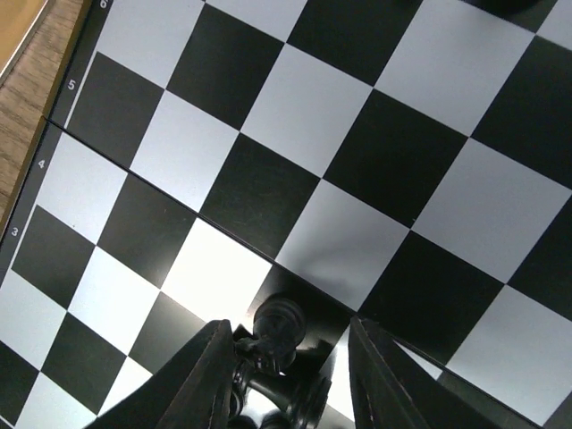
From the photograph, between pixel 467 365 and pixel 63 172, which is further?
pixel 63 172

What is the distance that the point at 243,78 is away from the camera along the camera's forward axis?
114 millimetres

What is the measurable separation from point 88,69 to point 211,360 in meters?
0.116

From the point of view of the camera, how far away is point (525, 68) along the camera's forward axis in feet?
0.315

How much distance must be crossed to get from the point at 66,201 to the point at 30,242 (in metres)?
0.025

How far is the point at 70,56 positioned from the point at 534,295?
0.177 meters

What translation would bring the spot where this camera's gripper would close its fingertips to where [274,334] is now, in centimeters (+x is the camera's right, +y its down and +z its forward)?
(-0.4, 0.1, 0.7)

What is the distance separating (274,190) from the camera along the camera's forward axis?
115 millimetres

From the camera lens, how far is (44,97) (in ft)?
0.498

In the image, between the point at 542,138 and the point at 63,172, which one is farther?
the point at 63,172

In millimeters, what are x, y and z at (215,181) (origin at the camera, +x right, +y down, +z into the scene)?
(-23, -11, 120)

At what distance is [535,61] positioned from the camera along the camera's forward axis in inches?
3.75

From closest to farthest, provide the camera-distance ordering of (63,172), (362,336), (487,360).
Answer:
(362,336), (487,360), (63,172)

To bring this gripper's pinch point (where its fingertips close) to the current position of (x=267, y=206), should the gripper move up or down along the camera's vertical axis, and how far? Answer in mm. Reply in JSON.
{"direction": "up", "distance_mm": 37}

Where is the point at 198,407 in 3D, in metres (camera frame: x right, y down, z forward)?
(-0.017, 0.038, 0.067)

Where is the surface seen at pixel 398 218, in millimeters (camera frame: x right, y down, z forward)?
(35, 1, 107)

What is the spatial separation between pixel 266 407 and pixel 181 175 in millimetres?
88

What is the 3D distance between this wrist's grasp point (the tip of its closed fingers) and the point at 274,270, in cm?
2.8

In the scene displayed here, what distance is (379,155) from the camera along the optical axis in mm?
107

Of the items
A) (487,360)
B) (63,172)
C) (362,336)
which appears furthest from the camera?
(63,172)

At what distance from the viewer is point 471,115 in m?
0.100

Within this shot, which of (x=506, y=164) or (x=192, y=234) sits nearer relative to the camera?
(x=506, y=164)

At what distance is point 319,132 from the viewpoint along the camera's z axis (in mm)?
110

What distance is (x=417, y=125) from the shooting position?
10.4 cm

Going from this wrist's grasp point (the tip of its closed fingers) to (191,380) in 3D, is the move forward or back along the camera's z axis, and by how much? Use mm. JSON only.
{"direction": "back", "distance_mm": 32}

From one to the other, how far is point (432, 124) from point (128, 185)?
0.105 m
